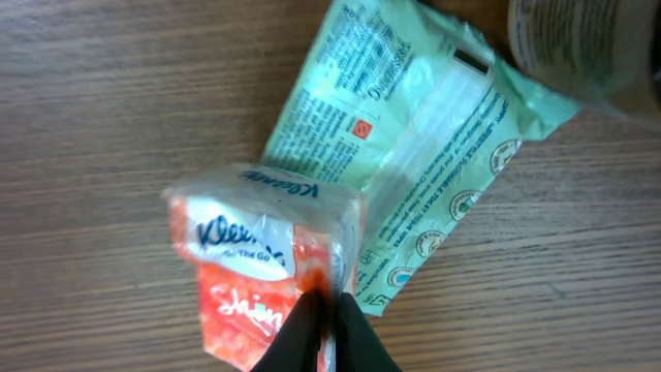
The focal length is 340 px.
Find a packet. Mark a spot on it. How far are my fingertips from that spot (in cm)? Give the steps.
Where the fingertips would meet: at (326, 308), depth ~ 9.5 cm
Packet: at (411, 115), depth ~ 9.9 cm
Forward = object depth - fingertip depth = 9.9 - 9.5 = 0.4 cm
Right of the fingertips ~ 2.5 cm
Down from the fingertips ~ -5.6 cm
Distance = sqrt(forward**2 + right**2 + down**2) = sqrt(0.4**2 + 2.5**2 + (-5.6)**2) = 6.1 cm
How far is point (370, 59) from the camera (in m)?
0.10
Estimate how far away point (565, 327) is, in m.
0.19
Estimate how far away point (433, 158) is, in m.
0.10
